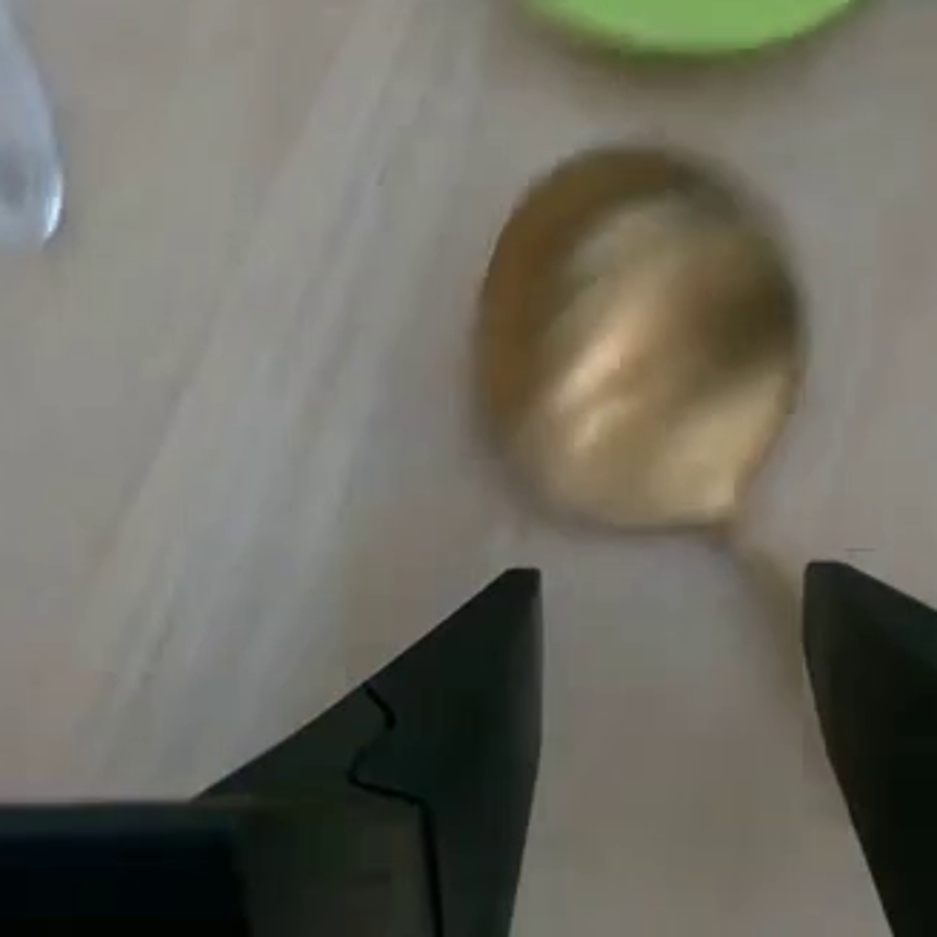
Pointing the fingers straight at the brass-coloured utensil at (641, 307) calls for a shift of 0.001 m left and 0.026 m up.
In the pointing direction, the distance still to close between the jaws and the brass-coloured utensil is 0.042 m.
